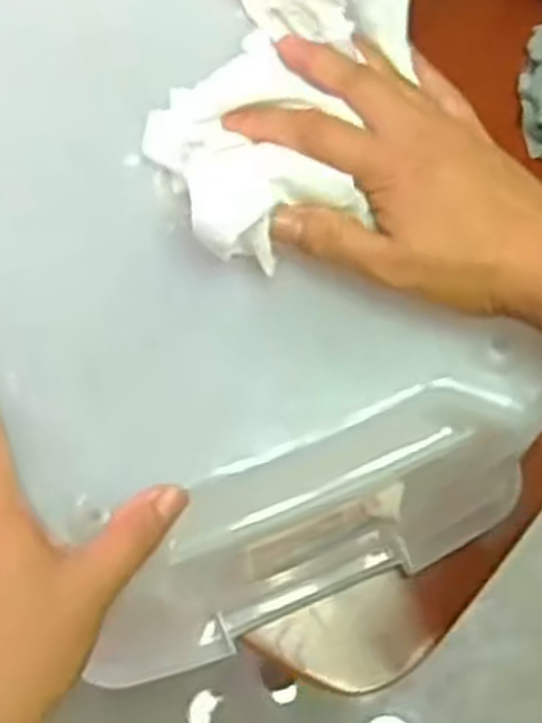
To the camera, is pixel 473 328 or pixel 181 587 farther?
pixel 181 587

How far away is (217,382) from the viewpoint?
473 mm

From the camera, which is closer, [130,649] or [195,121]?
[195,121]

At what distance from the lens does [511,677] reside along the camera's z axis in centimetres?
131.9

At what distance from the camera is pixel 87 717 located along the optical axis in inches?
51.14

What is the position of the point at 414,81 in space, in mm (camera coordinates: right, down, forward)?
(67, -130, 488)

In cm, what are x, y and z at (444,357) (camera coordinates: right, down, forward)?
(7.8, -0.2, 47.3)

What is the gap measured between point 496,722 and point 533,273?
1.038 meters

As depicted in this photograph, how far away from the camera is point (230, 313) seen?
1.565 ft

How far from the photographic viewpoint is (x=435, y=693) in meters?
1.308

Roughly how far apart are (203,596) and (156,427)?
0.639 ft

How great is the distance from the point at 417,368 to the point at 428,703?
942mm

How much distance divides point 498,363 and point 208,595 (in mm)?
252

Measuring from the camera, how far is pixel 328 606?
64.8 centimetres

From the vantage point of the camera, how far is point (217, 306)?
1.566 ft

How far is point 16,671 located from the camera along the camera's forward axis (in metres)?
0.379

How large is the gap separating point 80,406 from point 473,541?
0.314m

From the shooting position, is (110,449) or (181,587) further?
(181,587)

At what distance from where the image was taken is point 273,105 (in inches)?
18.49

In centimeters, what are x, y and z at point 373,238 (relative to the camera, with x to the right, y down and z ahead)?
(4.3, -5.2, 44.2)

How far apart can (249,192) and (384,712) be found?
0.996 m
